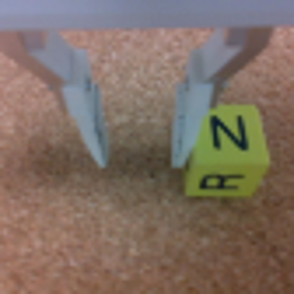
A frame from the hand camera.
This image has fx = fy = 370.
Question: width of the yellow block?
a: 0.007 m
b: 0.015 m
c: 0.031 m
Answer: c

